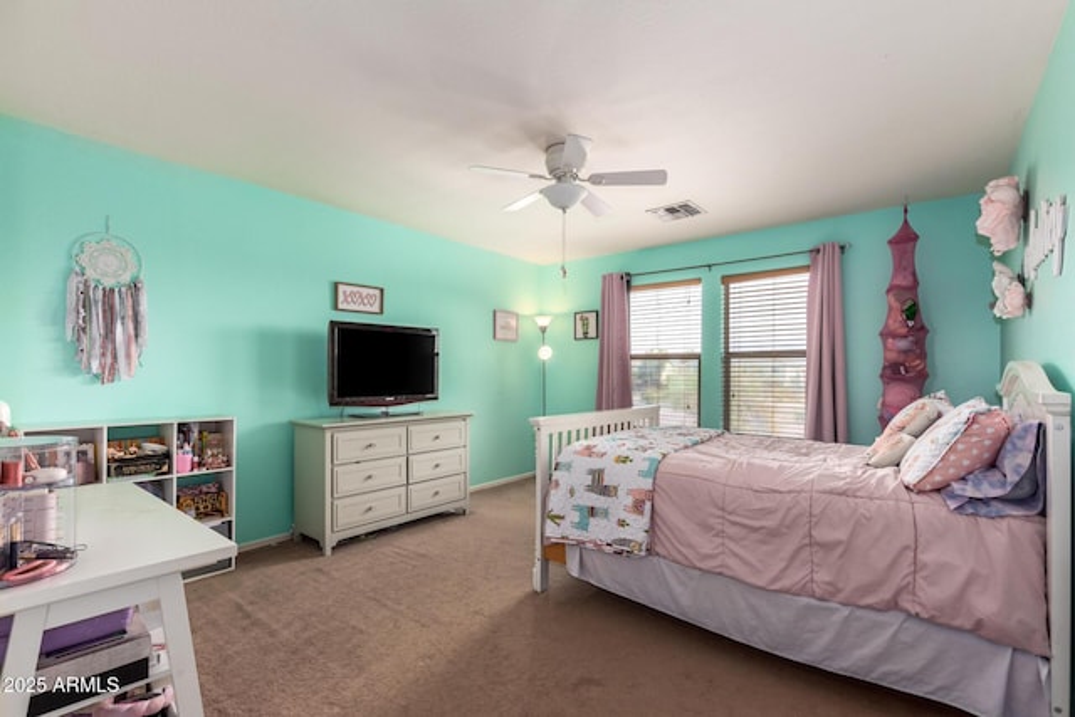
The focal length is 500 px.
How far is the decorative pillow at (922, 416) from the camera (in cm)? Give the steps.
Endpoints: (889, 435), (942, 390)
Real size ~ 33.5 cm
Size in pixels = sqrt((942 - 889)**2 + (435 - 390)**2) = 70 px
Distance = focal length * real size / size in pixels = 500 * 33.5 / 70 = 239.3 cm
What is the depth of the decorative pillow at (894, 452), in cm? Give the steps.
Endpoints: (900, 432), (875, 468)
Real size ~ 19.6 cm
Size in pixels = sqrt((900 - 875)**2 + (468 - 432)**2) = 44 px
Distance = focal length * real size / size in pixels = 500 * 19.6 / 44 = 222.7 cm
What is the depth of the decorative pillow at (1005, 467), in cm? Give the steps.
Endpoints: (950, 506), (1042, 424)
Real size ~ 39.7 cm
Size in pixels = sqrt((1042 - 950)**2 + (506 - 424)**2) = 123 px
Distance = focal length * real size / size in pixels = 500 * 39.7 / 123 = 161.4 cm
